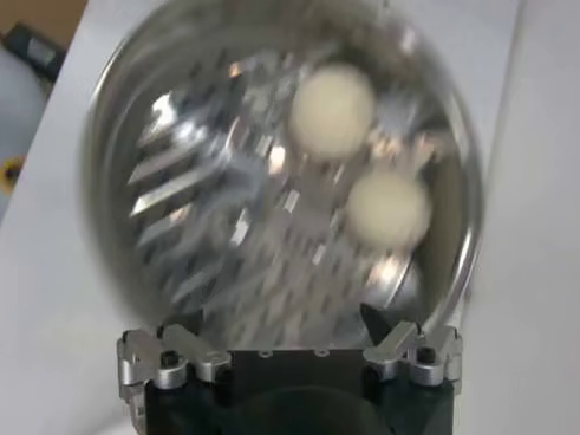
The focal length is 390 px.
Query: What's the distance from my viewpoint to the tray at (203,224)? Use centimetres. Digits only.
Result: 31.0
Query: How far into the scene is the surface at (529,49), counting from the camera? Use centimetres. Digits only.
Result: 64.6
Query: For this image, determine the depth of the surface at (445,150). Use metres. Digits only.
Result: 0.346
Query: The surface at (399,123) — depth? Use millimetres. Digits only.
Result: 369
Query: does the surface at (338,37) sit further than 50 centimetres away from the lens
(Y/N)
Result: N
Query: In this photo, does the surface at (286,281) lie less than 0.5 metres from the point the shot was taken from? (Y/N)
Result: Y
